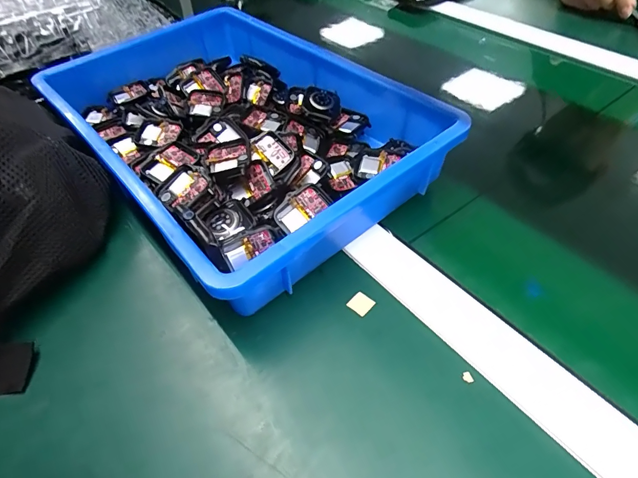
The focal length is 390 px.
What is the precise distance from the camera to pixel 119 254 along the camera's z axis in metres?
0.329

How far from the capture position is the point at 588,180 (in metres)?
0.855

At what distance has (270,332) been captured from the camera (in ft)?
0.909

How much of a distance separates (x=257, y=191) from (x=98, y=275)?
0.471 feet

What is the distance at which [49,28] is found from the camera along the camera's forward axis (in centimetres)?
42.1

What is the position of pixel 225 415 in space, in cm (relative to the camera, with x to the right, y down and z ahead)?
(-5.8, 10.9, 23.9)

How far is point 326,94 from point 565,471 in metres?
0.358

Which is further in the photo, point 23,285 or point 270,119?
point 270,119

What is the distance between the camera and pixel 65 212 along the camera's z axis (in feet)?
0.991

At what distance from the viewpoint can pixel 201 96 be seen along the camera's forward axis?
416mm

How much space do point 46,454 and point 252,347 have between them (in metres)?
0.137

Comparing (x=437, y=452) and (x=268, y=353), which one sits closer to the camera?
(x=437, y=452)

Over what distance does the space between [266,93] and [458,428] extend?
0.361 m

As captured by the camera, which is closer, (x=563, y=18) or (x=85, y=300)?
(x=85, y=300)

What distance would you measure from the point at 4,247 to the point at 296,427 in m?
0.232

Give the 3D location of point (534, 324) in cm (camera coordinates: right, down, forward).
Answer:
(15.1, 6.0, 27.9)

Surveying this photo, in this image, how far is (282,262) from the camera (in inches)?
9.65

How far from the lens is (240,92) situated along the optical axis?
44.1 centimetres

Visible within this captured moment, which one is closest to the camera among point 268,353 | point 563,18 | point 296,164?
point 268,353

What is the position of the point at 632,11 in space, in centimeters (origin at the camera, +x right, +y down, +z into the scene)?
(44.9, -32.6, 58.7)

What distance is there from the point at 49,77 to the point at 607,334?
22.40 inches

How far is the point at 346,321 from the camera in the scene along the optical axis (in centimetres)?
27.9

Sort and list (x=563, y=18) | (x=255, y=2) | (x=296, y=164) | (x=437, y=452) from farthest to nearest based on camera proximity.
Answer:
1. (x=255, y=2)
2. (x=563, y=18)
3. (x=296, y=164)
4. (x=437, y=452)
